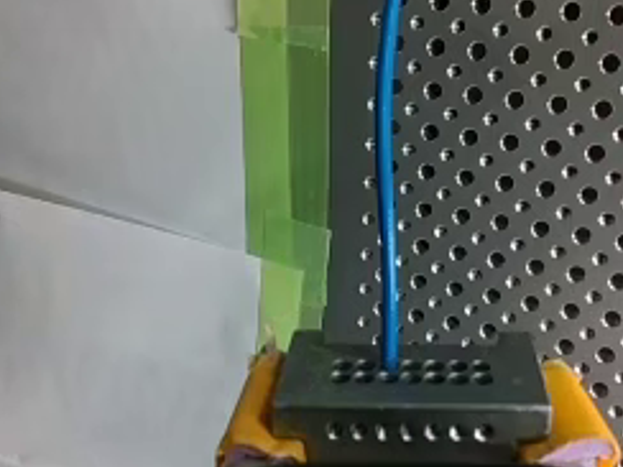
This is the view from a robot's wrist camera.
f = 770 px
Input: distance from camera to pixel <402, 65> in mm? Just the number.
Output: 373
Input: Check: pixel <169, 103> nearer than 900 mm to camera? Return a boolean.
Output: True
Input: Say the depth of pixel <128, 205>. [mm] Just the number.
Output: 480
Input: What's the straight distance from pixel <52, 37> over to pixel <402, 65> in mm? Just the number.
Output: 215
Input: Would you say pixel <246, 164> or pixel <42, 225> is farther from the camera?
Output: pixel <42, 225>
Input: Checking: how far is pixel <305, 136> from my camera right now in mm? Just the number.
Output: 409
